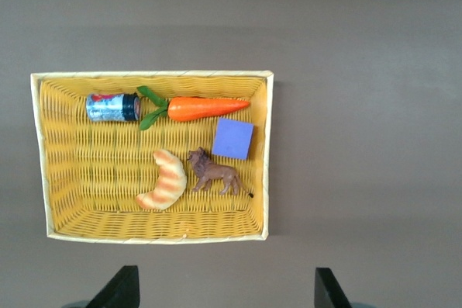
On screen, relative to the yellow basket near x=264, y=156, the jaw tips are lower.
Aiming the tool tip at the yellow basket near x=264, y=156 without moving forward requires 1.5 inches right and 1.3 inches up.
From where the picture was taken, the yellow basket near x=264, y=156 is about 20.0 inches away.
